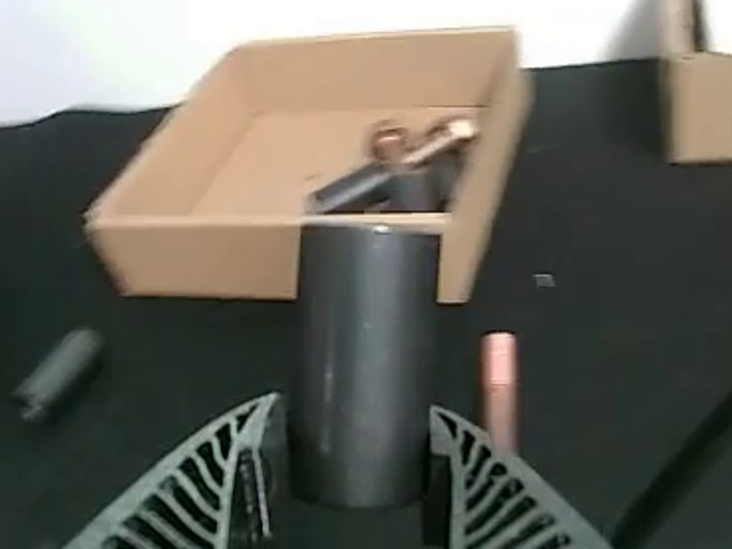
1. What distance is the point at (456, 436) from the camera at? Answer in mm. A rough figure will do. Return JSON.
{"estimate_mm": 120}
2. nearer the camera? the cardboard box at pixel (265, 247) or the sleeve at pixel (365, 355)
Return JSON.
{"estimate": "sleeve"}
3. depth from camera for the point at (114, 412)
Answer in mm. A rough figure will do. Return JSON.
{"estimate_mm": 353}
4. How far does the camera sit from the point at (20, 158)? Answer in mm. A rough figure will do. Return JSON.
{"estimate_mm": 549}
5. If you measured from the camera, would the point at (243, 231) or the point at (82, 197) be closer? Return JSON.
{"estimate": "point at (243, 231)"}
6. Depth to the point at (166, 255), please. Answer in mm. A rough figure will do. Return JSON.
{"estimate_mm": 385}
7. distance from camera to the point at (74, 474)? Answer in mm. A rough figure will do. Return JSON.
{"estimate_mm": 332}
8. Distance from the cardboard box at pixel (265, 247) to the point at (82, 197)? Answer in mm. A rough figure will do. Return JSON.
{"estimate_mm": 176}
